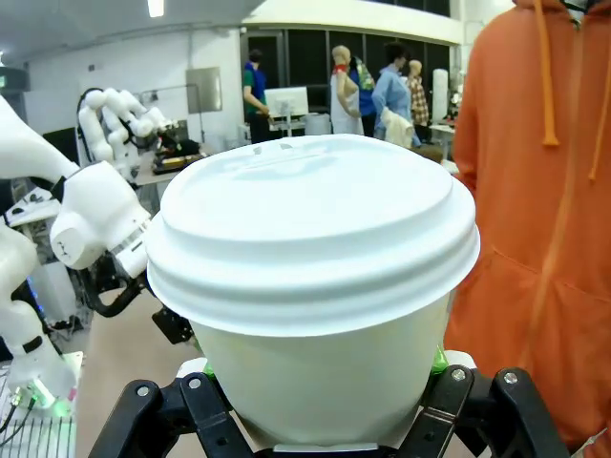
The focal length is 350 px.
Input: Does point (398, 31) lie farther from the camera than point (202, 28)?
Output: yes
Input: I'd like to know the distance between point (22, 220) and point (568, 169). I need it in m.
Output: 2.42
Input: Would you say point (23, 242) is behind point (22, 220), depth-wise, from the camera's view?
Output: no
Input: Please compute the straight-line distance between point (23, 242) and point (202, 28). I need it in m.
Output: 5.96
Input: Camera distance of point (568, 169) in m?
Output: 0.29
Input: Which is closest to the camera between point (43, 87) and point (138, 191)?
Output: point (138, 191)
